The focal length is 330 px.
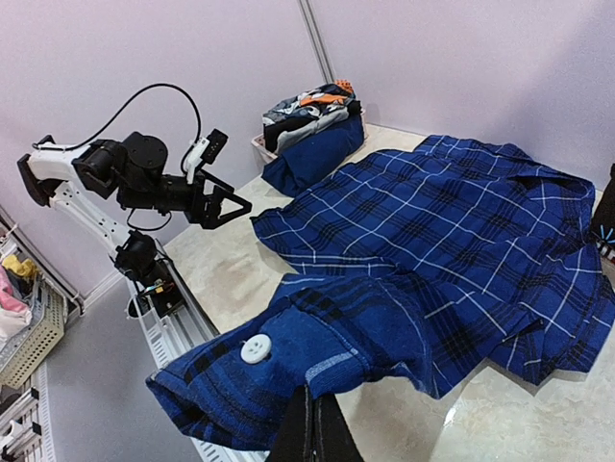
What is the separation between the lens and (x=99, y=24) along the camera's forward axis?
550 millimetres

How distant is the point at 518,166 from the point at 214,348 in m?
0.729

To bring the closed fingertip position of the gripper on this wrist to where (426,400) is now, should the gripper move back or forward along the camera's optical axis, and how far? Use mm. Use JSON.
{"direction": "forward", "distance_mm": 276}

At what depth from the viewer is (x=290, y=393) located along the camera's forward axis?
9.2cm

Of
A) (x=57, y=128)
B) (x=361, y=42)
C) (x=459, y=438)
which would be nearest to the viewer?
(x=459, y=438)

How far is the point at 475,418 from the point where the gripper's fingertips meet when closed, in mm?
362

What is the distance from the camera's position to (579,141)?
1.632 ft

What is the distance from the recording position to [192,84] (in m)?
0.766

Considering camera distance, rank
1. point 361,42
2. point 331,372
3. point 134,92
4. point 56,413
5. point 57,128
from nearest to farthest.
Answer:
point 331,372 < point 56,413 < point 57,128 < point 134,92 < point 361,42

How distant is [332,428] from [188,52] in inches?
34.79

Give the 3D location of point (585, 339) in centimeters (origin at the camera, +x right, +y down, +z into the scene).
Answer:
(36.9, 14.5, 31.2)

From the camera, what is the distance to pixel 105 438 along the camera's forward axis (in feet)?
1.434

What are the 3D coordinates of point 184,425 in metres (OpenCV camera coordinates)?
(-0.046, 0.073, 0.101)

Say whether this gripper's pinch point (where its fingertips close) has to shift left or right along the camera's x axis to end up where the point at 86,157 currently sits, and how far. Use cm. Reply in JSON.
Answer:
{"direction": "left", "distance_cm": 34.5}

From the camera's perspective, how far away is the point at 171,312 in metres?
0.630

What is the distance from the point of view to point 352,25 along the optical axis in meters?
0.791

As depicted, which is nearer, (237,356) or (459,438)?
(237,356)

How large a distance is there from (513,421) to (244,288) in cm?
51.4

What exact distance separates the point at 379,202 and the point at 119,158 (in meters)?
0.502

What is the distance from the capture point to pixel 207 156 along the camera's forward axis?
1.606ft

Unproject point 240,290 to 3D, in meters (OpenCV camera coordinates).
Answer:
(-0.134, 0.118, 0.628)

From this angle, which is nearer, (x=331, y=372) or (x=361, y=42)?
(x=331, y=372)

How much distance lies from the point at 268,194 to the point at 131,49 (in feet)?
1.711

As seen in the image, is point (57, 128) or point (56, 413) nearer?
point (56, 413)

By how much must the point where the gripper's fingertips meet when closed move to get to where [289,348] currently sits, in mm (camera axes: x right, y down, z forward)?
(-7, -15, 8)

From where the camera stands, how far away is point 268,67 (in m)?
0.882
